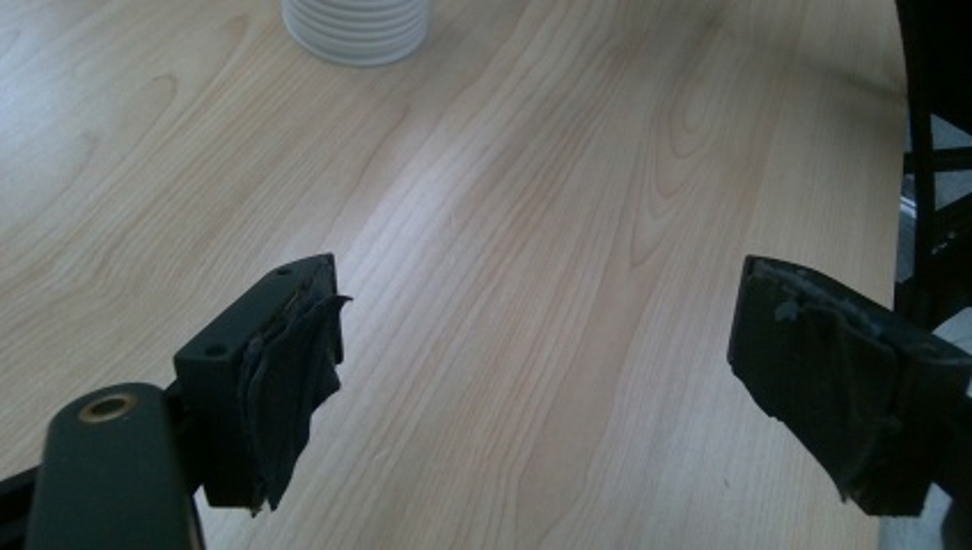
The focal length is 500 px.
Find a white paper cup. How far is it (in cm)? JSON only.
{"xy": [363, 33], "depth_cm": 22.9}
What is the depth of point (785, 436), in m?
0.201
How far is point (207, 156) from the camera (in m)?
0.206
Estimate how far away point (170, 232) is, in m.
0.188
